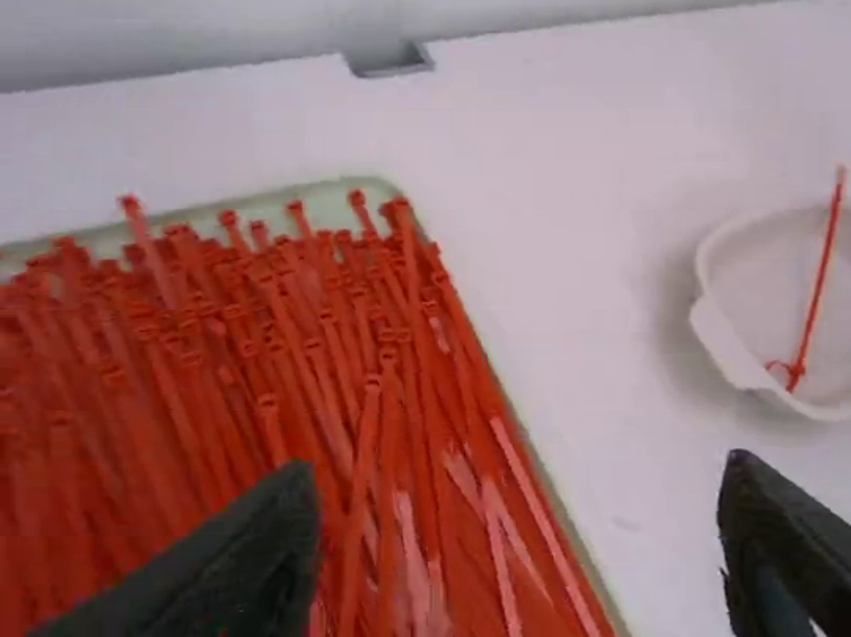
Query: Which way is the small grey bracket at 387,62 from the fingertips, left or right, and how far? Tell me briefly.
Result: About 101 mm left.
Query: Tell me whether the jaws would still fall short of the small grey bracket at 387,62 once pushed 300 mm along their axis. Return a boolean.
Result: true
Query: Report the small grey bracket at 387,62's offset above or below the gripper's aim line in the tool frame. Answer in a sentence.
Result: Jog 5 mm up.
